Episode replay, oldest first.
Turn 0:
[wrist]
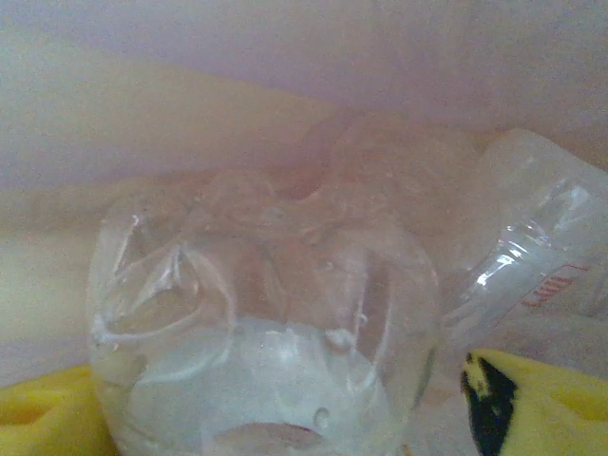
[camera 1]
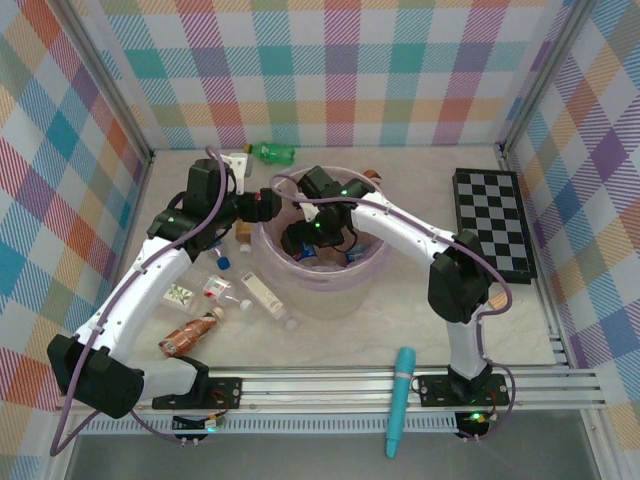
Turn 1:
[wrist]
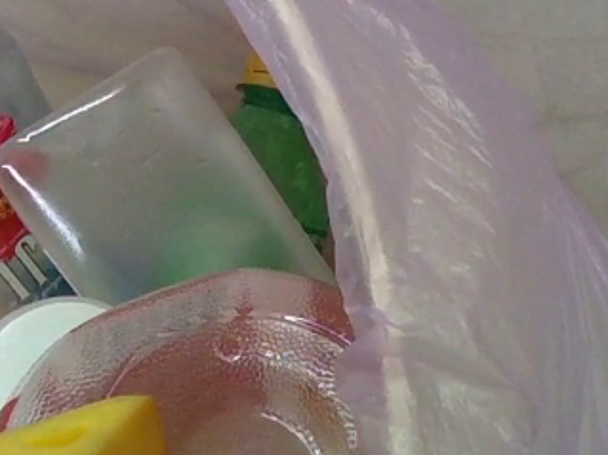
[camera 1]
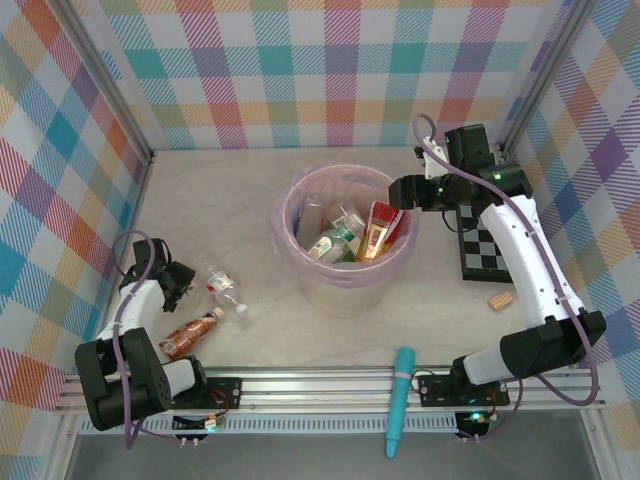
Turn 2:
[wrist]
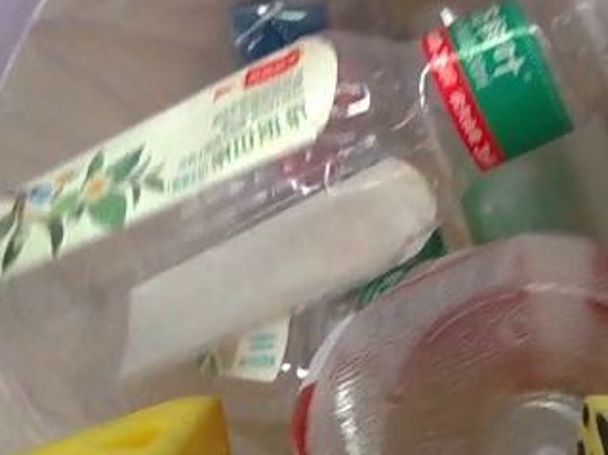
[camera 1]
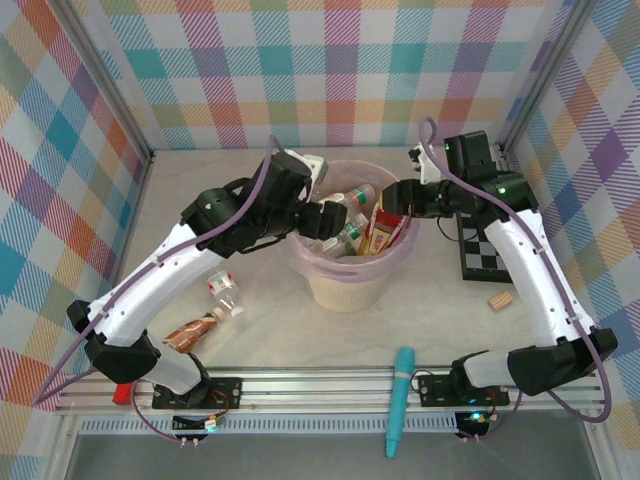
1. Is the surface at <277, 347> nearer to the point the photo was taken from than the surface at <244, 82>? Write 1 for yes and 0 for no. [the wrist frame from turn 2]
0
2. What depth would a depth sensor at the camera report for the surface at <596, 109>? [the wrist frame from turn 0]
Seen from the camera, the surface at <596, 109> lies at a depth of 16.3 cm.
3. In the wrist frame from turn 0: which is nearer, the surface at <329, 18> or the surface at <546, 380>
For the surface at <329, 18> versus the surface at <546, 380>, closer to the camera is the surface at <546, 380>.
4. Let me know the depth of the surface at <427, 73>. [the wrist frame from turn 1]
Measured from the camera, the surface at <427, 73> is 9.5 cm away.
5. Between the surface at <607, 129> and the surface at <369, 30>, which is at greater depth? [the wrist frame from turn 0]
Of the surface at <607, 129> and the surface at <369, 30>, the one sitting further away is the surface at <369, 30>.
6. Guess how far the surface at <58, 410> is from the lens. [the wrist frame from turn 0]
The surface at <58, 410> has a depth from the camera of 6.4 cm.
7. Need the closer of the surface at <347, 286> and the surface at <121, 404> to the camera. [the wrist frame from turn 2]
Of the surface at <347, 286> and the surface at <121, 404>, the lower depth value goes to the surface at <347, 286>.
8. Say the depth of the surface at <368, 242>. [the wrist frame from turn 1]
By my estimate, the surface at <368, 242> is 8.4 cm from the camera.
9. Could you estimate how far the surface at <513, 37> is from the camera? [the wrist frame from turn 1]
From the lens, the surface at <513, 37> is about 38.0 cm away.
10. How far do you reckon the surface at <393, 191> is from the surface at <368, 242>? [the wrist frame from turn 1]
From the surface at <393, 191> to the surface at <368, 242> it is 0.7 cm.
